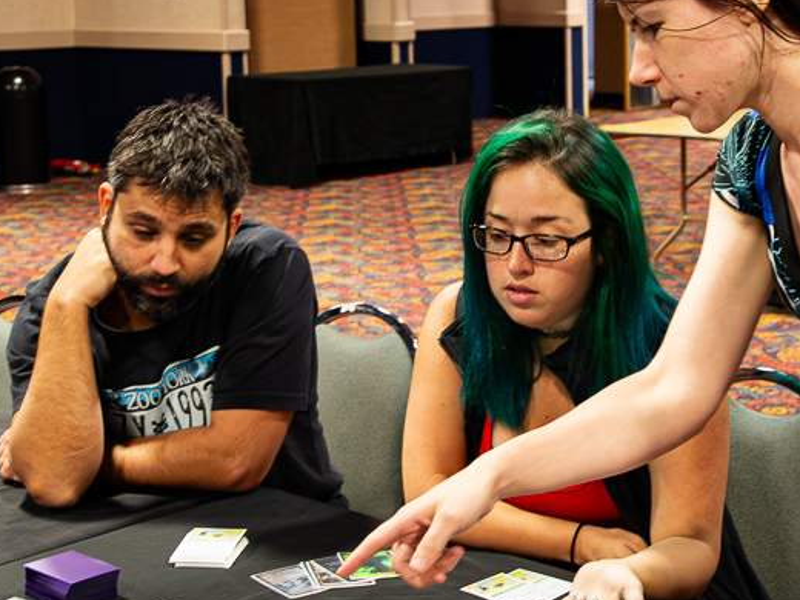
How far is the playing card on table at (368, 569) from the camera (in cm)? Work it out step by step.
Opposite edges: (342, 577), (398, 574)
True size ~ 7.8 cm
Apparent size = sqrt((398 - 342)**2 + (577 - 574)**2) = 56 px
Focal length ~ 1360 px
Distance = focal length * true size / apparent size = 1360 * 7.8 / 56 = 189.4 cm
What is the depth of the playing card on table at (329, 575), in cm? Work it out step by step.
Opposite edges: (304, 565), (376, 581)
True size ~ 10.0 cm
Apparent size = sqrt((376 - 304)**2 + (581 - 565)**2) = 74 px
Distance = focal length * true size / apparent size = 1360 * 10.0 / 74 = 183.8 cm
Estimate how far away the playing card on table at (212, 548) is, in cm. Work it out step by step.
Opposite edges: (168, 561), (246, 531)
True size ~ 11.9 cm
Apparent size = sqrt((246 - 168)**2 + (561 - 531)**2) = 84 px
Distance = focal length * true size / apparent size = 1360 * 11.9 / 84 = 192.7 cm
